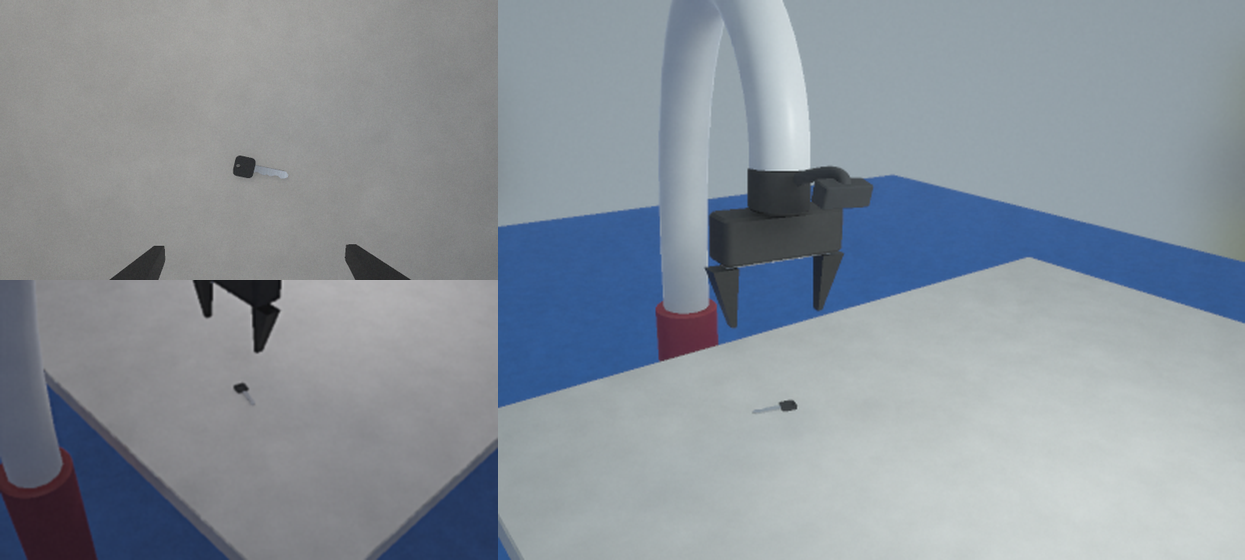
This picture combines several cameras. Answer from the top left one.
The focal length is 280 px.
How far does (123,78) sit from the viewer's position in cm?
24.4

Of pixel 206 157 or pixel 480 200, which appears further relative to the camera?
pixel 480 200

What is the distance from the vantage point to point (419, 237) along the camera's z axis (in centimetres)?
29.3

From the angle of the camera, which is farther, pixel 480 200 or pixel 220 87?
pixel 480 200

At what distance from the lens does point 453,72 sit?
26.0 cm

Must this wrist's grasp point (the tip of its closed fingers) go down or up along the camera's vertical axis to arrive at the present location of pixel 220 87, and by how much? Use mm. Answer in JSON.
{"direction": "up", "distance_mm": 113}

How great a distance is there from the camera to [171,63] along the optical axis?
0.801 feet

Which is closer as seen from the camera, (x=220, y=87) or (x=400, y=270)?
(x=220, y=87)

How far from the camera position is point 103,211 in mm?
268

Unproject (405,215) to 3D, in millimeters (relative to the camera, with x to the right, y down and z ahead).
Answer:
(159, 77, 287)

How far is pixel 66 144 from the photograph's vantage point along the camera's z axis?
0.830 feet

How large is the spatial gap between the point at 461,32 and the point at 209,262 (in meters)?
0.319

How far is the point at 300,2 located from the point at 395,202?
0.211m

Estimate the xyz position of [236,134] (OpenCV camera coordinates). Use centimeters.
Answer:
(-1.2, -0.5, 26.0)

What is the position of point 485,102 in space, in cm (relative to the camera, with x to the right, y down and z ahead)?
(22.3, -3.5, 26.8)

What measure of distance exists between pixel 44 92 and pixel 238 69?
16.8 cm

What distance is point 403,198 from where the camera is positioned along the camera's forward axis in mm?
283

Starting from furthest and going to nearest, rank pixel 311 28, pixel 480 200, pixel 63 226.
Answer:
pixel 480 200 → pixel 63 226 → pixel 311 28

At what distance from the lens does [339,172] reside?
0.897 ft

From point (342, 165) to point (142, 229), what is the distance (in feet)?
0.663

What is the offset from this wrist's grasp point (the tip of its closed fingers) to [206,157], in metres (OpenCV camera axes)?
(-0.044, -0.050, 0.096)

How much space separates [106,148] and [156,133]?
47 mm

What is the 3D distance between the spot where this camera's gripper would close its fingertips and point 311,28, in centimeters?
18.7

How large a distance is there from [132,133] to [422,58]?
0.271m

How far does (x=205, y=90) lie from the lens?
250 millimetres

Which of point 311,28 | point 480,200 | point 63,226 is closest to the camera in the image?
point 311,28

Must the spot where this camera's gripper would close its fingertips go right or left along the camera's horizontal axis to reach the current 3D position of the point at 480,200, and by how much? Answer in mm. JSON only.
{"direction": "right", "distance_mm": 232}
